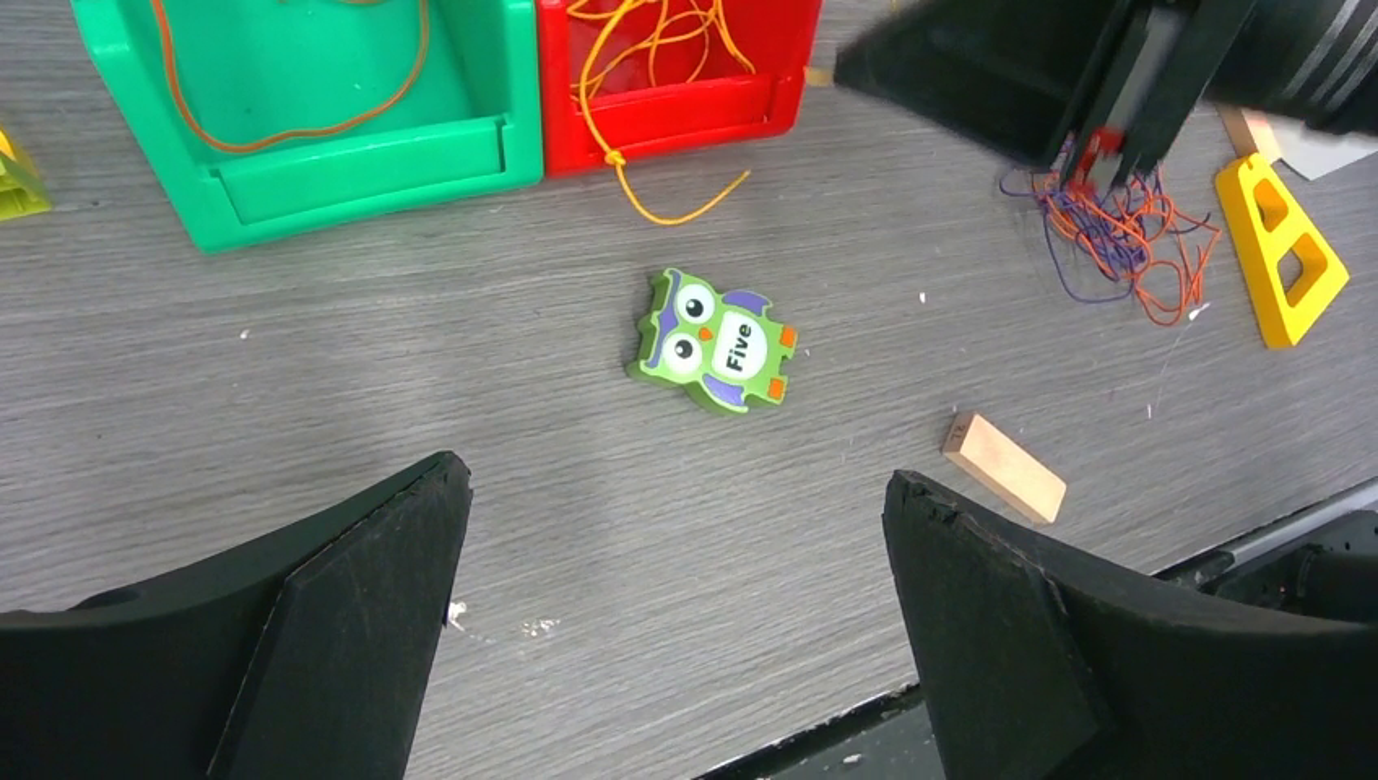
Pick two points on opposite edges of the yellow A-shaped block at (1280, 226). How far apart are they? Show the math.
True size ~ 12.7 cm
Opposite edges: (1257, 154), (1312, 326)
Size in the image = sqrt((1312 - 1257)**2 + (326 - 154)**2) = 181 px
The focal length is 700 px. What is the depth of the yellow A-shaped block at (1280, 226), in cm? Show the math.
Depth = focal length * true size / size in the image = 700 * 12.7 / 181 = 49.1 cm
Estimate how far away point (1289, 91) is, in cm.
17.3
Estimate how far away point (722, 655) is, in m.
0.314
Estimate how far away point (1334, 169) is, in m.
0.520
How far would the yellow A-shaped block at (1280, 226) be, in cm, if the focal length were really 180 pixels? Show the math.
Depth = focal length * true size / size in the image = 180 * 12.7 / 181 = 12.6 cm
